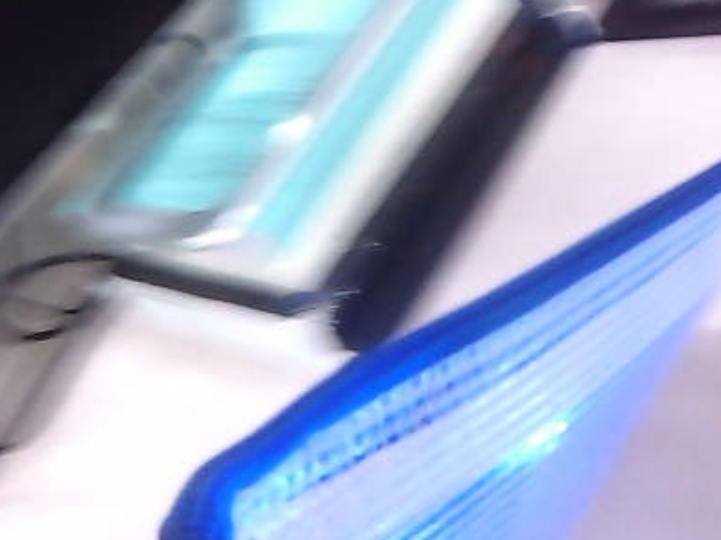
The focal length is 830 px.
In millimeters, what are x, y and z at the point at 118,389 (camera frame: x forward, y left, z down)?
(537, 157, 78)

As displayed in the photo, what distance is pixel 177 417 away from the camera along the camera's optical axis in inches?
19.54

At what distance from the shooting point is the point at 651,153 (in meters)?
0.48

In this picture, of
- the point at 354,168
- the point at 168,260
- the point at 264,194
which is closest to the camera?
the point at 264,194

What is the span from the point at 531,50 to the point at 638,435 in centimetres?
27.5

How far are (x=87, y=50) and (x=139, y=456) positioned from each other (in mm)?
234

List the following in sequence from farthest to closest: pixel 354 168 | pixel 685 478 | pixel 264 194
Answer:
pixel 354 168
pixel 264 194
pixel 685 478

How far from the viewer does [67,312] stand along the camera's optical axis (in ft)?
1.92

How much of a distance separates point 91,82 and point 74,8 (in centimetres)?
3.6

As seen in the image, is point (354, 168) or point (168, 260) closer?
point (354, 168)

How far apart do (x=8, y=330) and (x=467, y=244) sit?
0.31 m

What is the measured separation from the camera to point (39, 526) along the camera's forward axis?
483 mm

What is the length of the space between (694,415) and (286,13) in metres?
0.37

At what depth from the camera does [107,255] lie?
1.809 feet

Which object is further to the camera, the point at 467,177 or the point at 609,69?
the point at 609,69

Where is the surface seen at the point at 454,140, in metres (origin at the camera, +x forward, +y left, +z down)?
(0.504, -0.056, -0.078)

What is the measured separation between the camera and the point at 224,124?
513 mm

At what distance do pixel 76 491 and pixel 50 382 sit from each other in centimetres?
10.5

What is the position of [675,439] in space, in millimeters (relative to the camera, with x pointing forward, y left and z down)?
(363, -131, 70)

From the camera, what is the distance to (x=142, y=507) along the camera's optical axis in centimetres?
45.9

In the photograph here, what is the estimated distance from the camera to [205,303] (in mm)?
485

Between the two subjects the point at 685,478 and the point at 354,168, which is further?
the point at 354,168

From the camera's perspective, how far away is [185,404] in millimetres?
501
